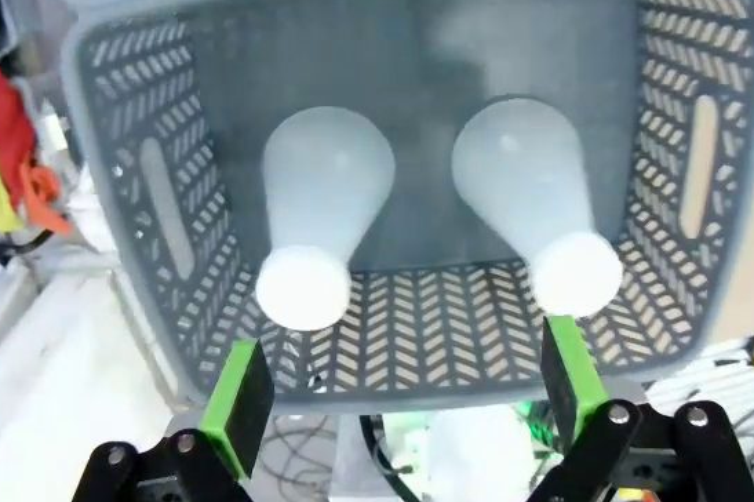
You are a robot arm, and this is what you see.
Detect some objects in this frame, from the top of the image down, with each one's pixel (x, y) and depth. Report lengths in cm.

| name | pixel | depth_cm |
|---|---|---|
| white plastic bottle | [517, 163] | 25.5 |
| white plastic bottle | [328, 173] | 26.0 |
| orange cloth | [42, 186] | 113.0 |

